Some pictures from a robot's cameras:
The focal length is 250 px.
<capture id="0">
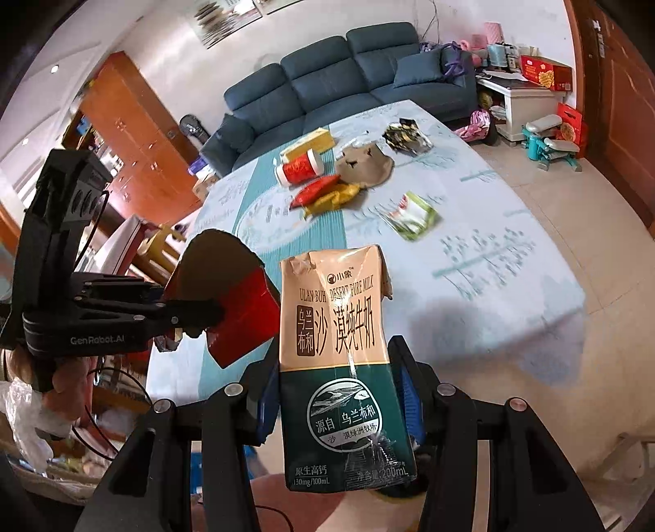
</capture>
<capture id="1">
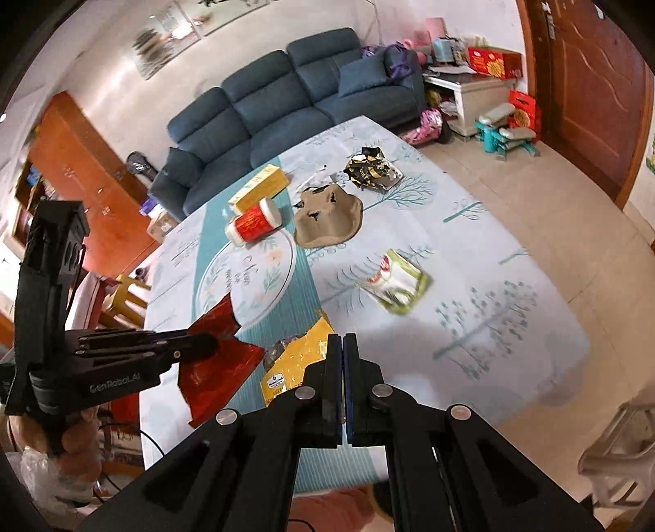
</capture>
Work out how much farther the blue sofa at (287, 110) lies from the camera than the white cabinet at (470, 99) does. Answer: Roughly 49.6 cm.
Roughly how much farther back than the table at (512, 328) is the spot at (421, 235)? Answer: Roughly 9.3 cm.
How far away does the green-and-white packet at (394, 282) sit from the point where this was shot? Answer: Roughly 26.9 cm.
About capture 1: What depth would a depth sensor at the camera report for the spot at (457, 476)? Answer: Roughly 4.8 cm.
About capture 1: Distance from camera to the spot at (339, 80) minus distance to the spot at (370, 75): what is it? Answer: Roughly 24.1 cm.
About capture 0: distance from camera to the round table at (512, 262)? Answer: Roughly 22.0 cm.
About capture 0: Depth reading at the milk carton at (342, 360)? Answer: Roughly 9.6 cm.
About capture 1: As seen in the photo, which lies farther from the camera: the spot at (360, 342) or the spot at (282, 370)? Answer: The spot at (360, 342).
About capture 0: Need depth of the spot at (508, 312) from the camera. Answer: Roughly 19.7 cm.
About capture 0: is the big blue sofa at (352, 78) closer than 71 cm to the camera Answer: No.
